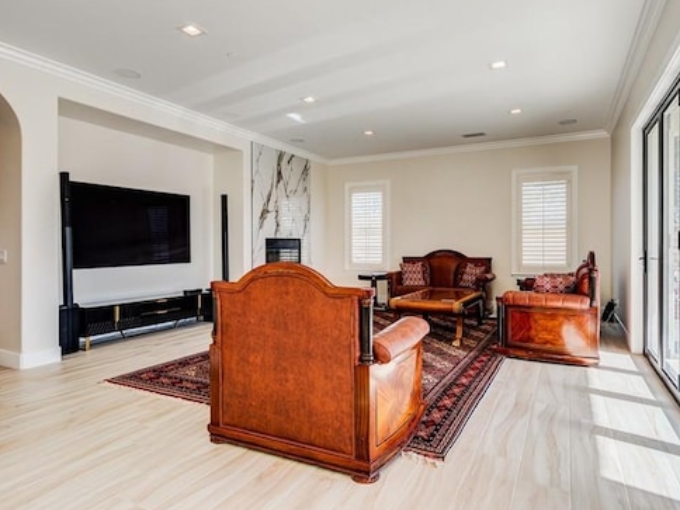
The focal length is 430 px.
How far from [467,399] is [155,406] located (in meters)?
2.27

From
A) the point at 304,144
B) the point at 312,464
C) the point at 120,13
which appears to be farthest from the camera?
the point at 304,144

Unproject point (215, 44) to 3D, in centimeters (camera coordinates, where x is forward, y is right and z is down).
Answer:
(380, -107, -183)

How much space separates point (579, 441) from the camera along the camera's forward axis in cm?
249

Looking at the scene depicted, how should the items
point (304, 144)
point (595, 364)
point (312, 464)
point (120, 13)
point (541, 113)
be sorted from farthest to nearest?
point (304, 144)
point (541, 113)
point (595, 364)
point (120, 13)
point (312, 464)

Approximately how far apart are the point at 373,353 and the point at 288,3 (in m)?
2.55

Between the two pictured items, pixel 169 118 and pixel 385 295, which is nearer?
pixel 169 118

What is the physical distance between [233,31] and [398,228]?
5.03 meters

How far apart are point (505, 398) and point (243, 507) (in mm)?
2071

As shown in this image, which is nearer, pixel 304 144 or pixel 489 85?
pixel 489 85

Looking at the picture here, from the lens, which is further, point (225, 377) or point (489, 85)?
point (489, 85)

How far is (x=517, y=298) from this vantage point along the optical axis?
4.30 meters

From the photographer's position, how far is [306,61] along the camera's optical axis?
13.3 ft

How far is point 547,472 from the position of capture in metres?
2.17

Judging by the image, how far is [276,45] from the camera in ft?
12.4

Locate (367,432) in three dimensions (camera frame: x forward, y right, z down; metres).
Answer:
(2.13, 0.14, 0.86)

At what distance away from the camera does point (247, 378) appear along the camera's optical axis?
2.50 meters

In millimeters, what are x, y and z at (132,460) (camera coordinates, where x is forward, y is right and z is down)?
(2514, -1119, 1115)

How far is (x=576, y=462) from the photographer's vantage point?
2.25m

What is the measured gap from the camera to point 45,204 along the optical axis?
14.6 feet

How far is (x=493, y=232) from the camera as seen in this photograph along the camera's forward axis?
712 centimetres

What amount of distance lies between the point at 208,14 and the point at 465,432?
3.48 m

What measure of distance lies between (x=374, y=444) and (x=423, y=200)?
6.04 metres
